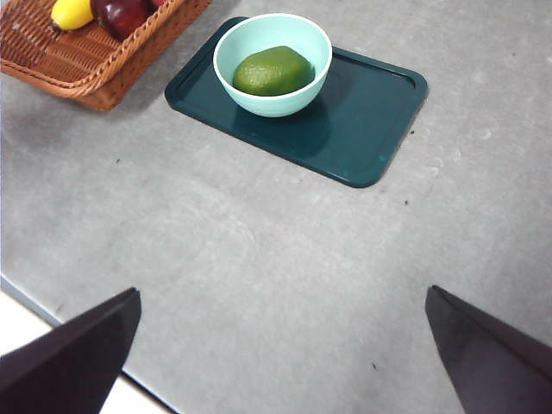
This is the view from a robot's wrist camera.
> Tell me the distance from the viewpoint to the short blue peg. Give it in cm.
No short blue peg in this image.
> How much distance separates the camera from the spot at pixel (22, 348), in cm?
8.6
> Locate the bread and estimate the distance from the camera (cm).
Can't see any bread.
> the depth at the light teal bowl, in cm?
37.6
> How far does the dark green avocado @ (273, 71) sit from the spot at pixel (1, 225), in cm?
31.5
